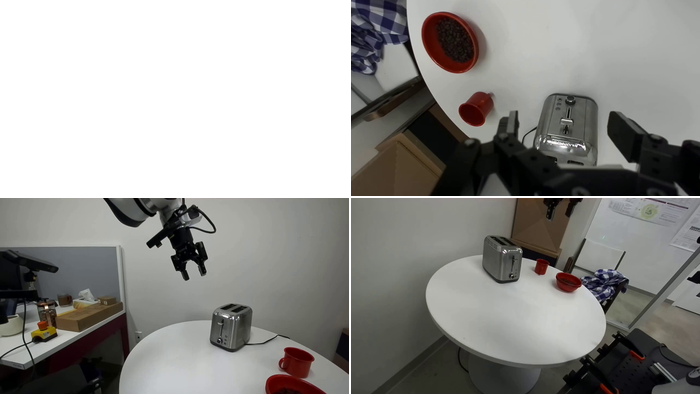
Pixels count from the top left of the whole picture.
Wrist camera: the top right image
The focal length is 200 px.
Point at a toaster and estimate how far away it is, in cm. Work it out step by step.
Pixel: (577, 130)
Opposite edges: (536, 126), (597, 131)
Apparent size = sqrt((597 - 536)^2 + (131 - 126)^2) = 61 px
Actual size: about 14.7 cm
Depth = focal length * actual size / apparent size = 200 * 14.7 / 61 = 48.2 cm
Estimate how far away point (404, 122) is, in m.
1.298
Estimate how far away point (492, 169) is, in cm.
11.4
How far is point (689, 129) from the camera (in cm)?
52.7
